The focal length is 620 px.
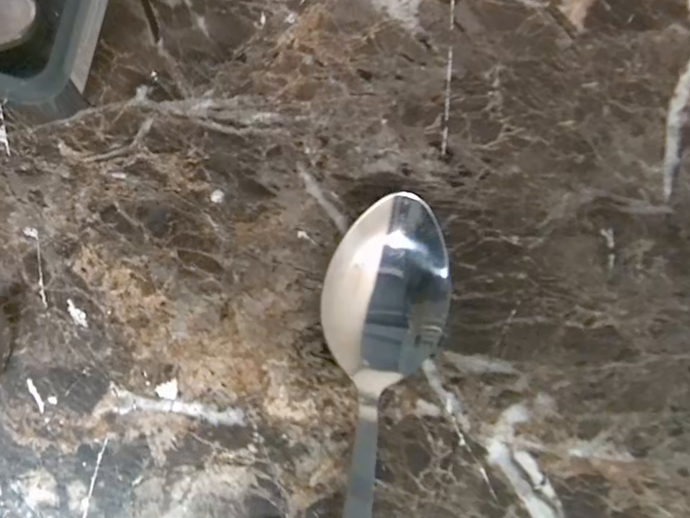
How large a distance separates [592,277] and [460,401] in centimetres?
5.2

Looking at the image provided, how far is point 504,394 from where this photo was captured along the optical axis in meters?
0.213

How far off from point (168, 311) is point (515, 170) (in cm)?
11.3

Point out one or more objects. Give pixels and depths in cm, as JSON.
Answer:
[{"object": "pink-handled spoon", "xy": [388, 285], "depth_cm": 18.4}]

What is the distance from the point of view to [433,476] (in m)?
0.208

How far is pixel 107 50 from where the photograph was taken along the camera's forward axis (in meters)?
0.186

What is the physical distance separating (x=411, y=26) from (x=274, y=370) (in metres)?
0.109

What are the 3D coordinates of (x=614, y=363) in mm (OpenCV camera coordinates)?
(72, 27, 220)

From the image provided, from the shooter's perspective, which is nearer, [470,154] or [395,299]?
[395,299]

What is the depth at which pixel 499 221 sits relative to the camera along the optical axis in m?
0.214

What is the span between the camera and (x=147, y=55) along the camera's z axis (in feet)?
0.620

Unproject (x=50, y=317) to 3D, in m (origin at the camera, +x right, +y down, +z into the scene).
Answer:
(-0.091, 0.019, 0.182)

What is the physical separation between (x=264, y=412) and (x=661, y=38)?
0.160m

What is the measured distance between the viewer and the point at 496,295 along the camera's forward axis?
0.213 metres

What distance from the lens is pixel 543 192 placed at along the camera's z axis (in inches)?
8.53

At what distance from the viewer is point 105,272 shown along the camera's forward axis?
18.6cm

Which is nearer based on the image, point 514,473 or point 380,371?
point 380,371
